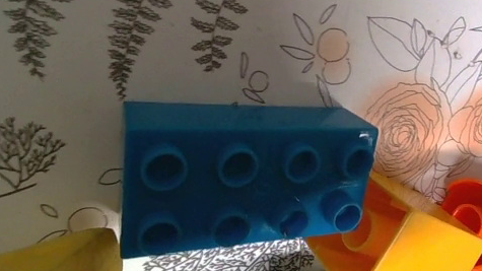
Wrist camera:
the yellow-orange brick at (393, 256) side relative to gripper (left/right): Right
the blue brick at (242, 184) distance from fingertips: 0.8 inches
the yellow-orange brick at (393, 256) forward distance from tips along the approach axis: 0.4 inches
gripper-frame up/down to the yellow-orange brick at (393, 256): Down 0.6 inches
